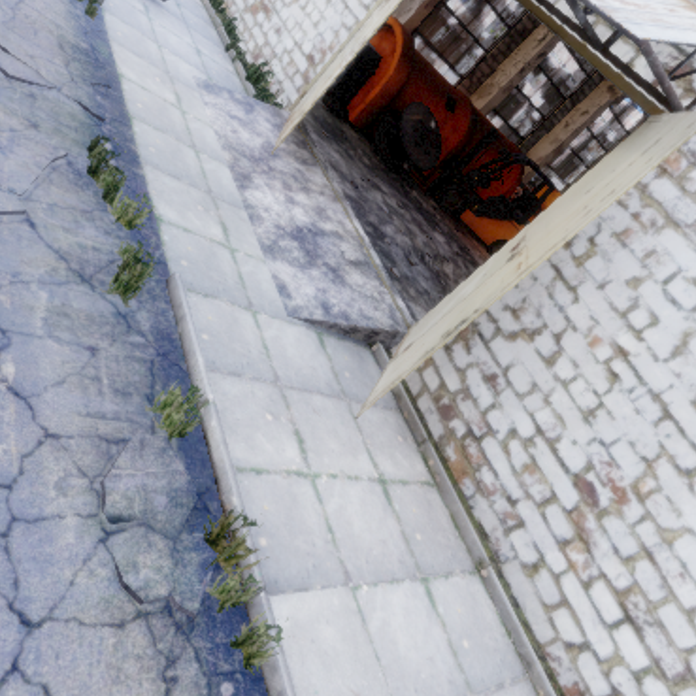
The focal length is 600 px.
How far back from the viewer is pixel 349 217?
9533 millimetres

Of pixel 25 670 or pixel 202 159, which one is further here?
pixel 202 159

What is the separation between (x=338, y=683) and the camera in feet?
13.7

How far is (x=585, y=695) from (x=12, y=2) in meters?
9.87

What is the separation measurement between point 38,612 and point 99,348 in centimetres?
199

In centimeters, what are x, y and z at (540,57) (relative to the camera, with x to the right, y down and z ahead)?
(628, -949, 1901)

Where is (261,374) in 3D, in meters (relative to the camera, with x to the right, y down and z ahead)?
(-0.83, 0.24, 5.89)

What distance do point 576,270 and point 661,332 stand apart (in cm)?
118

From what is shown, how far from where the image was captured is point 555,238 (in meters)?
5.09

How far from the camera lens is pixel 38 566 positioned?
335 centimetres

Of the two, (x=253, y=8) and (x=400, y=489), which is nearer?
(x=400, y=489)

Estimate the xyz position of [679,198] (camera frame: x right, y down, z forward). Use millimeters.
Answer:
(3502, -1579, 6203)

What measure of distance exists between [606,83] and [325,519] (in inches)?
879

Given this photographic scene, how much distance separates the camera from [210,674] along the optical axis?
3651 millimetres

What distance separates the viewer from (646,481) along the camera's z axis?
5918 millimetres

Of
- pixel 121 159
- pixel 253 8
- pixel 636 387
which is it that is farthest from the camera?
pixel 253 8

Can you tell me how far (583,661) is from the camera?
5996 mm

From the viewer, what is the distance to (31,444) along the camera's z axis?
12.3 ft

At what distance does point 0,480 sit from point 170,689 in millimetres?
1495

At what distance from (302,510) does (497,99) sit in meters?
18.4

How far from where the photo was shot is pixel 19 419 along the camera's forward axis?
3.81m

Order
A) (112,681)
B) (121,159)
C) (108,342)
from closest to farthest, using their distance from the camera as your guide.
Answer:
(112,681)
(108,342)
(121,159)

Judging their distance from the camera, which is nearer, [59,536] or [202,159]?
[59,536]
